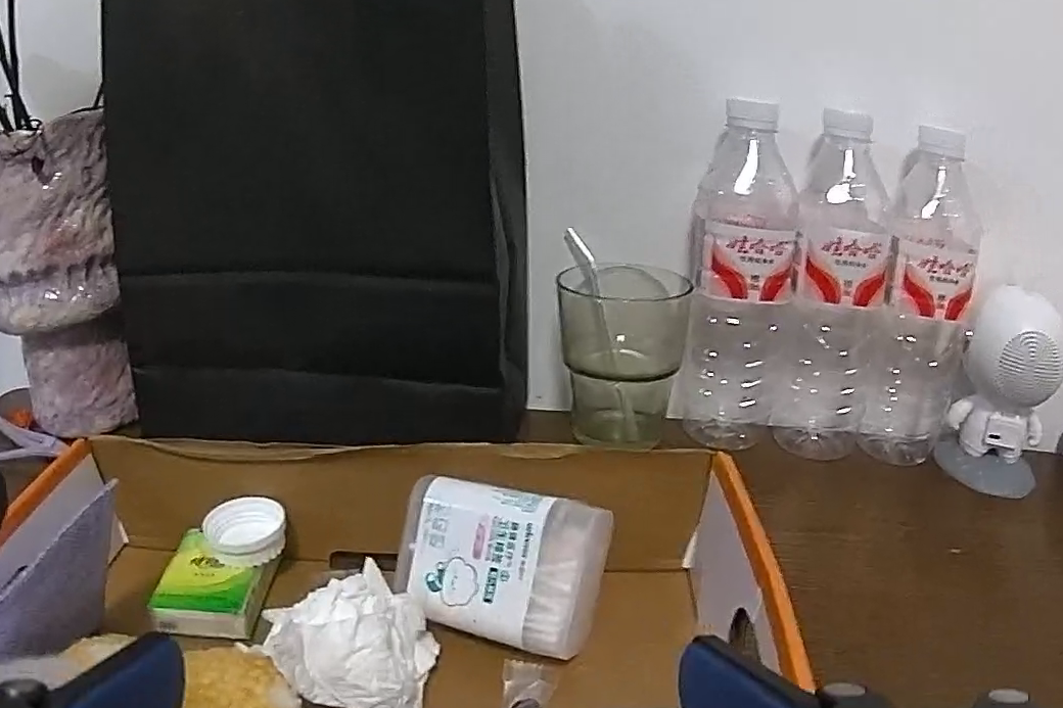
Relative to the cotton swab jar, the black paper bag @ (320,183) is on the left in the image.
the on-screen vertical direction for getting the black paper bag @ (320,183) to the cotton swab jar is down
